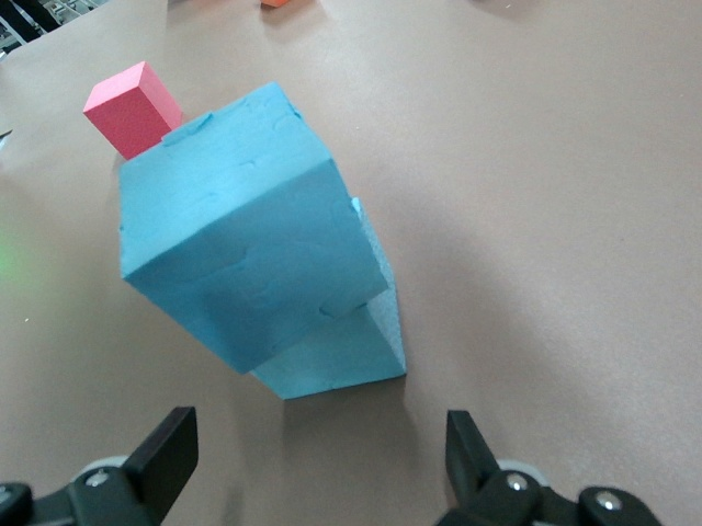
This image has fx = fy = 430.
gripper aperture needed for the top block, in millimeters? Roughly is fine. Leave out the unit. 59
